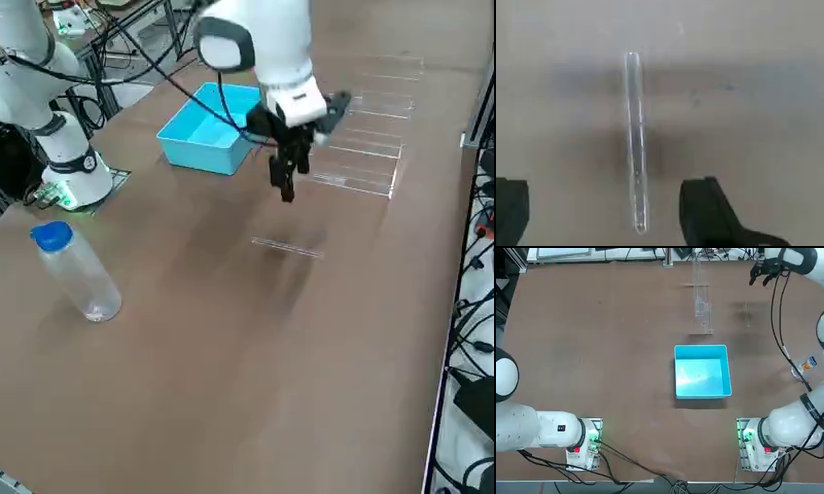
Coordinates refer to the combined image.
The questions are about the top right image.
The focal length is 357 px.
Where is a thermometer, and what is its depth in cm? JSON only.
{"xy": [636, 141], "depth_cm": 35.1}
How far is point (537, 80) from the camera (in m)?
0.348
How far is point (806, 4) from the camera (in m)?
0.335
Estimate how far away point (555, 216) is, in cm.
36.0
